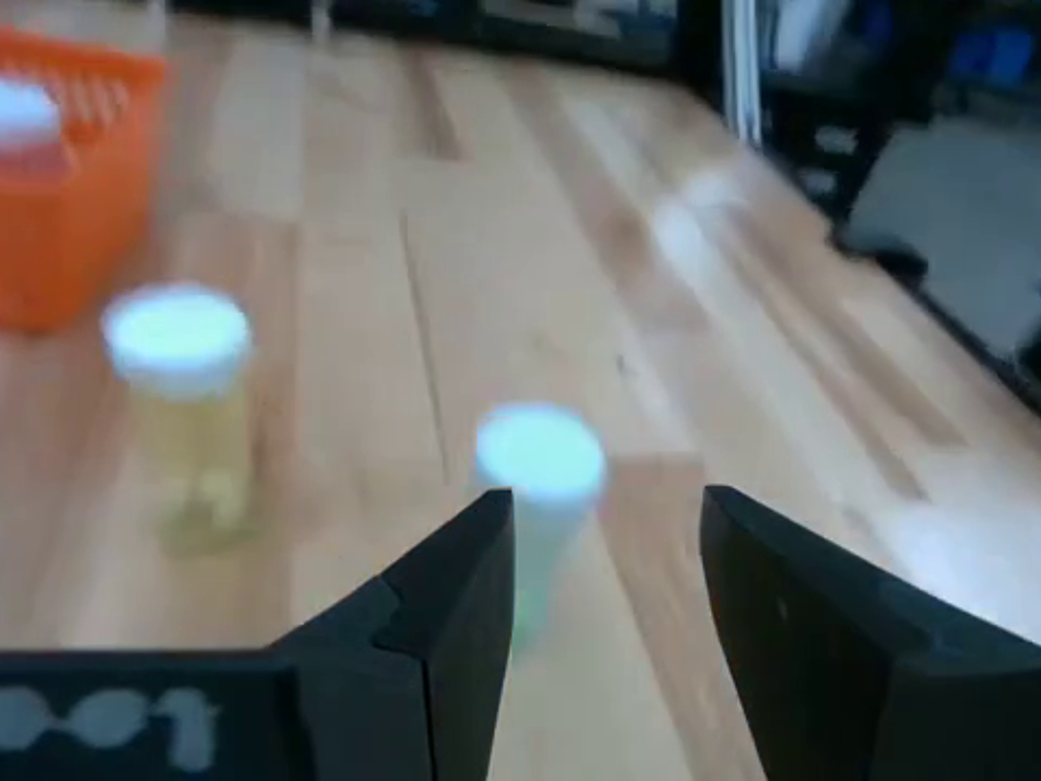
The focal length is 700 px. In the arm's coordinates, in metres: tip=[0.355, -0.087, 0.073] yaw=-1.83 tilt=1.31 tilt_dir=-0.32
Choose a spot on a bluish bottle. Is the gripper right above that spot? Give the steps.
Bluish bottle: at (543, 489)
Going straight down, the gripper lands at: (521, 766)
Error right in the image ≈ -0.009 m, after correcting for the viewing angle (in raw pixels, the point is right of the landing spot)
Error up in the image ≈ 0.021 m
Image right, in the arm's axes = (cos(yaw), sin(yaw)) = (cos(-1.83), sin(-1.83)) = (-0.256, -0.967)
Image up, in the arm's axes = (-sin(yaw), cos(yaw)) = (0.967, -0.256)
Move = error right × image right + error up × image up = -0.009 × (-0.256, -0.967) + 0.021 × (0.967, -0.256) = (0.023, 0.003) m
New position = tip + move = (0.355, -0.087) + (0.023, 0.003) = (0.378, -0.084) m
Distance to move = √(0.023² + 0.003²) = 0.023 m
Lined up (within 0.02 m)? 0.023 ≥ 0.02, so no
